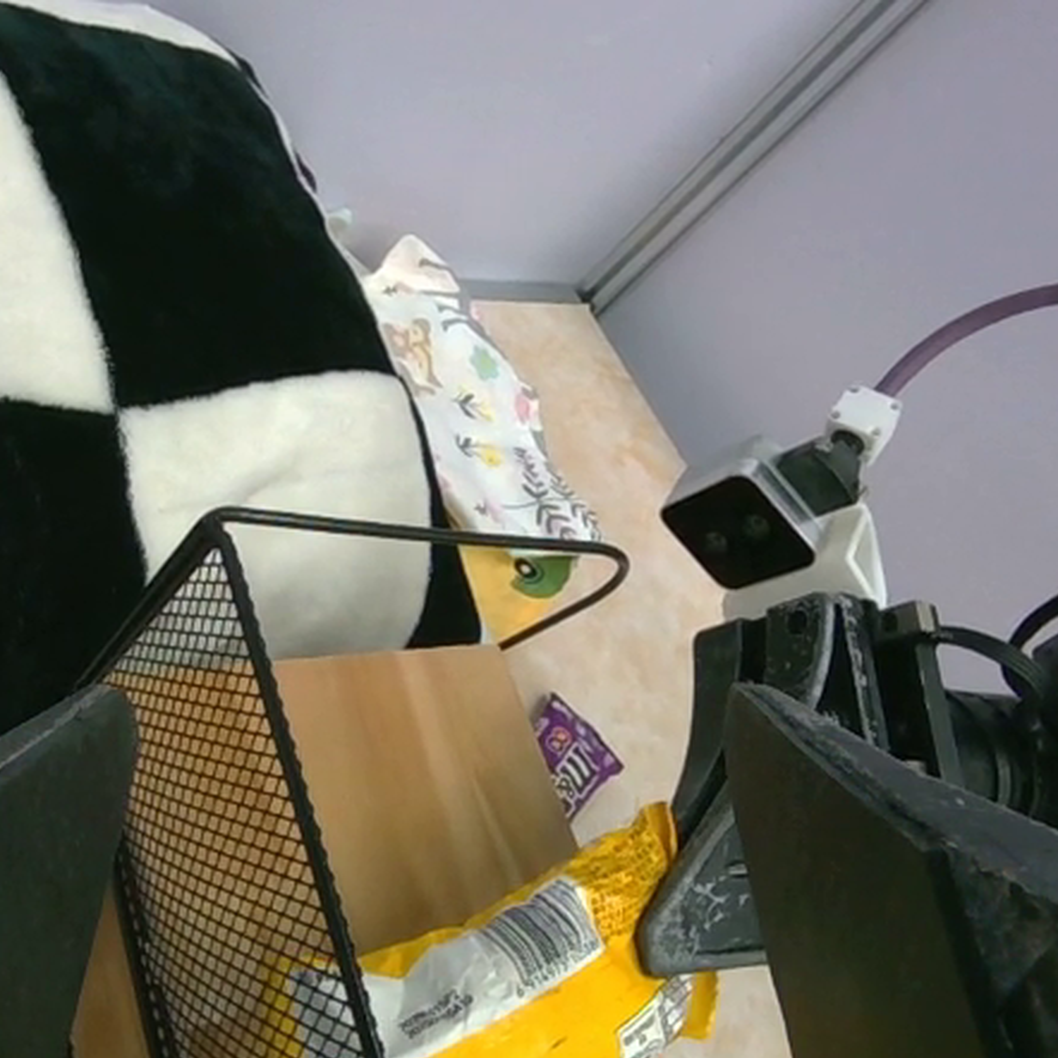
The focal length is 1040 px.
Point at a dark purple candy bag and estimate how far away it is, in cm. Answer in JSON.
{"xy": [582, 759], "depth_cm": 59.4}
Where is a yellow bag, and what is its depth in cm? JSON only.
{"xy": [525, 1011], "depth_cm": 22.7}
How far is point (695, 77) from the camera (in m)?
0.765
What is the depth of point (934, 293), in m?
0.789
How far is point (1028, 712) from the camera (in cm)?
29.4
